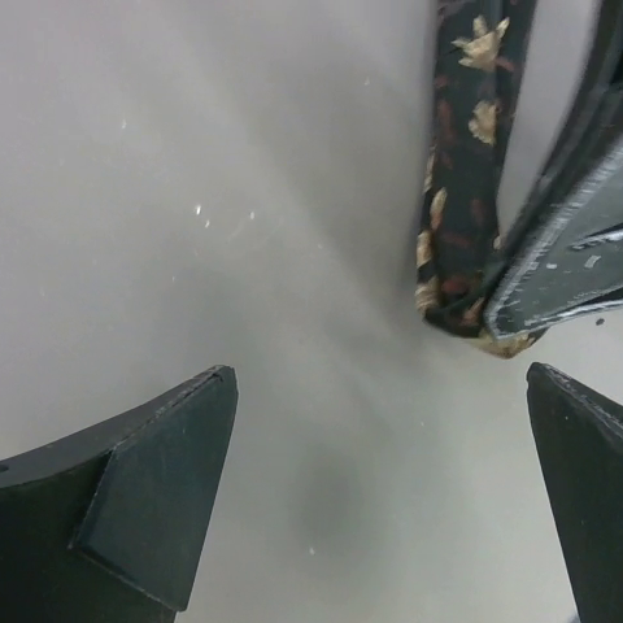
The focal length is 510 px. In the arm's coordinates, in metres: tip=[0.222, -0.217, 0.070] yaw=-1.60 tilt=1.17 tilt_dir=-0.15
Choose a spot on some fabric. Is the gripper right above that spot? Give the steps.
Fabric: pixel (480, 33)
Spot straight below the gripper: (343, 398)
Error right in the picture ≈ 0.053 m
Error up in the picture ≈ 0.164 m
Picture right, in the arm's axes = (cos(yaw), sin(yaw)) = (cos(-1.60), sin(-1.60)) = (-0.029, -1.000)
Picture up, in the arm's axes = (-sin(yaw), cos(yaw)) = (1.000, -0.029)
Move = error right × picture right + error up × picture up = 0.053 × (-0.029, -1.000) + 0.164 × (1.000, -0.029) = (0.162, -0.058) m
Target = tip + move = (0.222, -0.217) + (0.162, -0.058) = (0.384, -0.275) m
Length of the move = √(0.162² + (-0.058)²) = 0.172 m
Lined up (within 0.02 m)? 0.172 ≥ 0.02, so no
